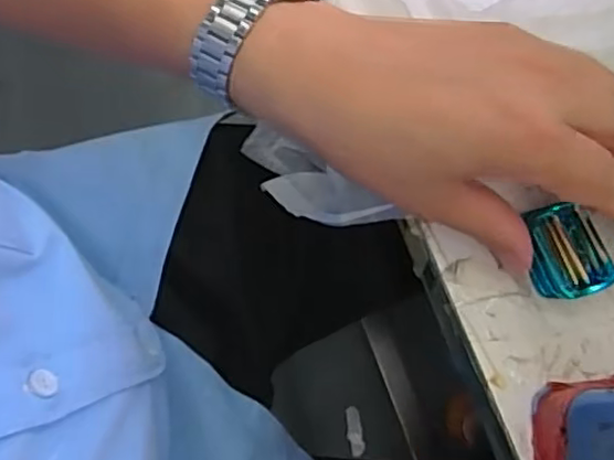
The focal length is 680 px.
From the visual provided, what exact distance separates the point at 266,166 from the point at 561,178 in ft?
0.795

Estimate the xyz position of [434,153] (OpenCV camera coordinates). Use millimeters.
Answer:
(49, -30, 262)

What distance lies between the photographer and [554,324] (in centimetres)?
32.3

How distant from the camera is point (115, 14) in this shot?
0.307 metres

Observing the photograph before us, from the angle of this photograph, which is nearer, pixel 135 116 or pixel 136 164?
pixel 136 164

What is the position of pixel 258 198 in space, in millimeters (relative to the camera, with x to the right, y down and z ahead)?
(-32, -22, 454)

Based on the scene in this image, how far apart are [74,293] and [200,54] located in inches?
4.48

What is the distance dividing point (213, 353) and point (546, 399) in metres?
0.199

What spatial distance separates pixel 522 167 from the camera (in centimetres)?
26.0

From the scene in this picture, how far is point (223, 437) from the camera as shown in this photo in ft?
1.329

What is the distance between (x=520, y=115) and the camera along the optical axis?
0.250 meters

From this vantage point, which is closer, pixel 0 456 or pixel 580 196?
pixel 0 456

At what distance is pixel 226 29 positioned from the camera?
280 mm

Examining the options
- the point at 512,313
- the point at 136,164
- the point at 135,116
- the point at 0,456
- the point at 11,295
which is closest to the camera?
the point at 0,456

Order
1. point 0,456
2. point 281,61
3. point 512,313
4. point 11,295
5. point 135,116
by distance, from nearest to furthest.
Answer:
point 0,456, point 11,295, point 281,61, point 512,313, point 135,116

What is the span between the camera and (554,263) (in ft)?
1.043

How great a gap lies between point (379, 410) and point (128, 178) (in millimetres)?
687

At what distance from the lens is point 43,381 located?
247 mm

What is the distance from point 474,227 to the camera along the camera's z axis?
0.977 ft

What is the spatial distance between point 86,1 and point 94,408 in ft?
0.590

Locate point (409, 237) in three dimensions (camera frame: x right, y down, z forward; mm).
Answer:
(57, 4, 380)

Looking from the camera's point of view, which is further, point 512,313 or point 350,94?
point 512,313

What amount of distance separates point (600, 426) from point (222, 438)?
223 mm
